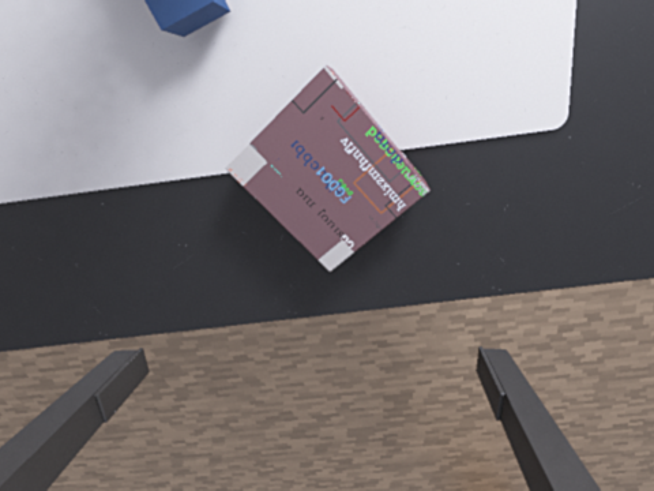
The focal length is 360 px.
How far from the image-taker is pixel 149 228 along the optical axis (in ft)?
1.369

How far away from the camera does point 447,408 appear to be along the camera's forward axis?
1539mm

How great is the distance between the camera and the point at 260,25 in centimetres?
32.2

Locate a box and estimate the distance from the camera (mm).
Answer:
(329, 171), 316 mm

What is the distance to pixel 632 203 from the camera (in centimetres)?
33.3

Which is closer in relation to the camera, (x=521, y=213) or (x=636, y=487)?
(x=521, y=213)

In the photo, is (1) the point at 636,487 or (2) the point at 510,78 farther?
(1) the point at 636,487

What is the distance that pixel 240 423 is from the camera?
1.716 meters

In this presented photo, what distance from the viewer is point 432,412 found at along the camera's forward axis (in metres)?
1.558

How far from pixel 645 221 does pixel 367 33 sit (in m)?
0.337

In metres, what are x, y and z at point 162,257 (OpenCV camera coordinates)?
(-0.181, 0.013, 0.429)

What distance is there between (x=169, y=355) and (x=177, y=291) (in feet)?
4.332

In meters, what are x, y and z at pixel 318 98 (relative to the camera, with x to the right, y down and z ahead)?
(-0.006, -0.119, 0.295)

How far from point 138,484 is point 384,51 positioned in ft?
7.812

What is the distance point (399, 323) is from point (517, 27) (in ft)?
4.020

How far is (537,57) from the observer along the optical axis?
0.974ft

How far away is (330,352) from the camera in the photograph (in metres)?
1.499
